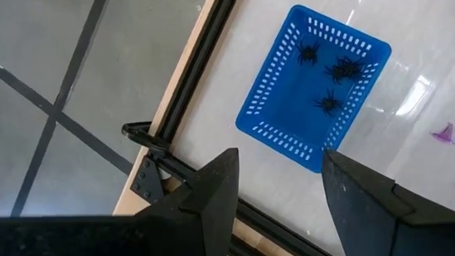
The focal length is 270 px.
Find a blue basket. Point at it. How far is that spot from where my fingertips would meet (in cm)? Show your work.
Where the fingertips would meet: pixel (281, 160), depth ≈ 11.0 cm
Blue basket: pixel (312, 89), depth ≈ 33.8 cm
Ahead = object depth - fingertip depth = 33.8 - 11.0 = 22.8 cm
Right of the fingertips ≈ 6.0 cm
Down from the fingertips ≈ -5.0 cm
Total distance = √(ahead² + right² + down²) = √(22.8² + 6.0² + (-5.0)²) = 24.1 cm
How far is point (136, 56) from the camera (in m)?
1.383
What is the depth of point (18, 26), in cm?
159.9
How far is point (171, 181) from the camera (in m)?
0.395
